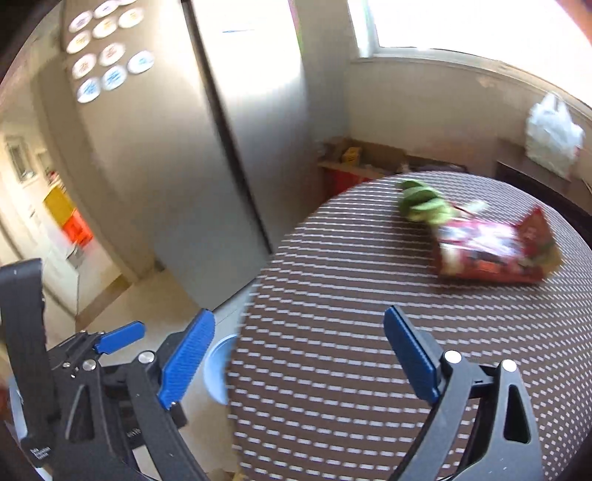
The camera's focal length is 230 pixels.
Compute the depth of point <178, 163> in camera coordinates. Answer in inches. ~26.2 inches
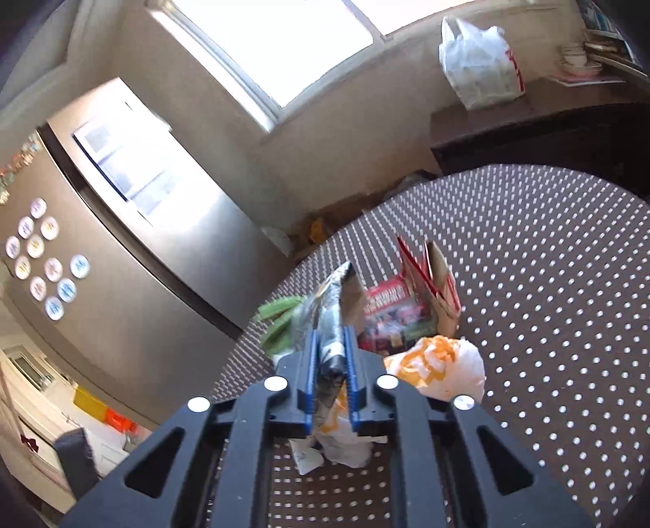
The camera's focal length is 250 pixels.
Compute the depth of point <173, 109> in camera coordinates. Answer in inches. ~44.3 inches
